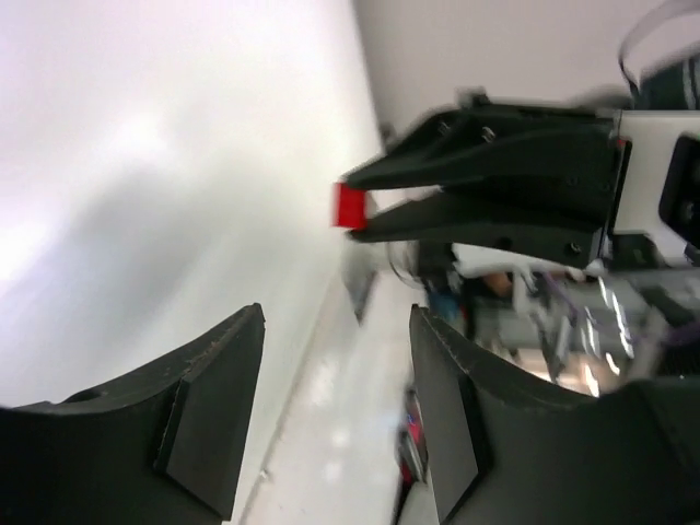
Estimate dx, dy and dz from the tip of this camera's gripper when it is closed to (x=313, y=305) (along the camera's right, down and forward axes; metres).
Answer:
(-0.046, 0.037, 0.405)

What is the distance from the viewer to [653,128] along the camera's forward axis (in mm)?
189

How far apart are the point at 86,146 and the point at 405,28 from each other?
64.6 centimetres

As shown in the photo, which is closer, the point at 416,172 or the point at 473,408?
the point at 473,408

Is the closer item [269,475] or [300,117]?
[269,475]

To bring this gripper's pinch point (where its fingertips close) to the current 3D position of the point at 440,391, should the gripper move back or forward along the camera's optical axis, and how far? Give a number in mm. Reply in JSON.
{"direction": "back", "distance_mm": 52}

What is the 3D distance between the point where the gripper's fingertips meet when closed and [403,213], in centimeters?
10.2

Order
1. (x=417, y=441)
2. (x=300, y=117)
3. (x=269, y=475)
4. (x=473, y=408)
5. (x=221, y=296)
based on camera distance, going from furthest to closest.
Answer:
(x=417, y=441)
(x=300, y=117)
(x=269, y=475)
(x=221, y=296)
(x=473, y=408)

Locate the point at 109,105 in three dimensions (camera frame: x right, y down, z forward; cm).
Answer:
(-15.3, -9.9, 26.7)

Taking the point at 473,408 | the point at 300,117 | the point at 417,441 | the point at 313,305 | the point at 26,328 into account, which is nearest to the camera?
the point at 473,408

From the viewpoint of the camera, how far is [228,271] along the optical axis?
38.4 centimetres

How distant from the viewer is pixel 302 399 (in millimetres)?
515

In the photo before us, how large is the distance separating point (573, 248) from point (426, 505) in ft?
3.262

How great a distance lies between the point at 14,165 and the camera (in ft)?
0.707

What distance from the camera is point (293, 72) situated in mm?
498

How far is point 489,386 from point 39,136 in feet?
0.855

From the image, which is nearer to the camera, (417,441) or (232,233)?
(232,233)

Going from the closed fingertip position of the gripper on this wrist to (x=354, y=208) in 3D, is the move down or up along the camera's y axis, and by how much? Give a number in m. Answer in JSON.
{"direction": "up", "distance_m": 0.047}

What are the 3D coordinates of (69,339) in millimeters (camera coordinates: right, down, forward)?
(-163, 44, 243)

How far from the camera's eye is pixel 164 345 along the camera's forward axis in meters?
0.312

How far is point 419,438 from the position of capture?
1075mm

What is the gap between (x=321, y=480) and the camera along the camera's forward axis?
0.564 m

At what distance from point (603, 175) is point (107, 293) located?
0.284 m

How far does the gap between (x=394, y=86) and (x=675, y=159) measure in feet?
2.294

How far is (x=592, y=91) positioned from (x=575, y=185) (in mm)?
674

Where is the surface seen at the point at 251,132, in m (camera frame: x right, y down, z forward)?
(-0.100, -0.126, 0.415)

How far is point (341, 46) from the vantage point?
643 millimetres
